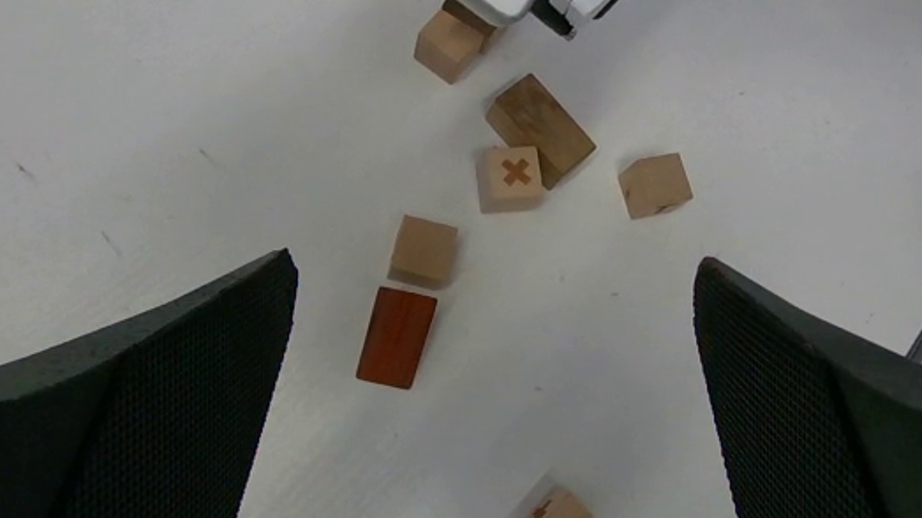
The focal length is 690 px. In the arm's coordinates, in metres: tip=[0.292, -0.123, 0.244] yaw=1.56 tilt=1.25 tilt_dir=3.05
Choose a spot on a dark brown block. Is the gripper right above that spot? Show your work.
Dark brown block: pixel (401, 312)
Where the gripper would land: (406, 366)
Gap right in the picture ~ -0.006 m
Gap up in the picture ~ 0.024 m
Picture right, in the arm's axes = (cos(yaw), sin(yaw)) = (cos(1.56), sin(1.56)) = (0.011, 1.000)
Picture up, in the arm's axes = (-sin(yaw), cos(yaw)) = (-1.000, 0.011)
Move = gap right * picture right + gap up * picture up = -0.006 * (0.011, 1.000) + 0.024 * (-1.000, 0.011) = (-0.024, -0.006) m
Target = tip + move = (0.292, -0.123) + (-0.024, -0.006) = (0.268, -0.129) m
Distance to move = sqrt((-0.024)**2 + (-0.006)**2) = 0.025 m
Lined up (within 0.02 m)? 0.025 >= 0.02, so no
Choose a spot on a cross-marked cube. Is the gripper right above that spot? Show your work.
Cross-marked cube: pixel (510, 180)
Where the gripper would land: (406, 366)
Gap right in the picture ~ 0.049 m
Gap up in the picture ~ 0.101 m
Picture right, in the arm's axes = (cos(yaw), sin(yaw)) = (cos(1.56), sin(1.56)) = (0.011, 1.000)
Picture up, in the arm's axes = (-sin(yaw), cos(yaw)) = (-1.000, 0.011)
Move = gap right * picture right + gap up * picture up = 0.049 * (0.011, 1.000) + 0.101 * (-1.000, 0.011) = (-0.100, 0.050) m
Target = tip + move = (0.292, -0.123) + (-0.100, 0.050) = (0.192, -0.073) m
Distance to move = sqrt((-0.100)**2 + 0.050**2) = 0.112 m
Lined up (within 0.02 m)? 0.112 >= 0.02, so no
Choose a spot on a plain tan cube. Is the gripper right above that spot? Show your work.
Plain tan cube: pixel (654, 184)
Where the gripper would land: (406, 366)
Gap right in the picture ~ 0.137 m
Gap up in the picture ~ 0.108 m
Picture right, in the arm's axes = (cos(yaw), sin(yaw)) = (cos(1.56), sin(1.56)) = (0.011, 1.000)
Picture up, in the arm's axes = (-sin(yaw), cos(yaw)) = (-1.000, 0.011)
Move = gap right * picture right + gap up * picture up = 0.137 * (0.011, 1.000) + 0.108 * (-1.000, 0.011) = (-0.106, 0.138) m
Target = tip + move = (0.292, -0.123) + (-0.106, 0.138) = (0.186, 0.015) m
Distance to move = sqrt((-0.106)**2 + 0.138**2) = 0.174 m
Lined up (within 0.02 m)? 0.174 >= 0.02, so no
